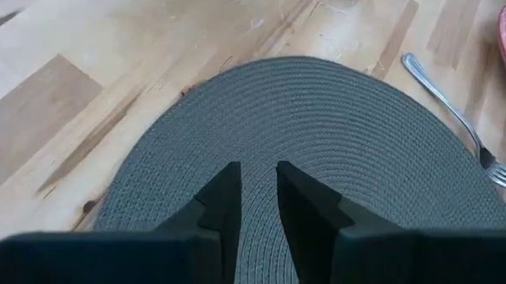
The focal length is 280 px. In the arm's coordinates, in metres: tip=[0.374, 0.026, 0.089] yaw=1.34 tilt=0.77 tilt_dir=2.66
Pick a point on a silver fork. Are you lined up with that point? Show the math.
Silver fork: at (495, 169)
Going straight down, the gripper lands at: (218, 204)
Offset right in the image: about 0.267 m
Offset up in the image: about 0.039 m
Image right, in the arm's axes = (cos(yaw), sin(yaw)) = (cos(1.34), sin(1.34)) = (0.229, 0.973)
Image up, in the arm's axes = (-sin(yaw), cos(yaw)) = (-0.973, 0.229)
Move = offset right * image right + offset up * image up = 0.267 * (0.229, 0.973) + 0.039 * (-0.973, 0.229) = (0.023, 0.269) m
New position = tip + move = (0.374, 0.026) + (0.023, 0.269) = (0.397, 0.295) m
Length of the move = sqrt(0.023^2 + 0.269^2) = 0.270 m
Lined up (within 0.02 m)? 0.270 >= 0.02, so no
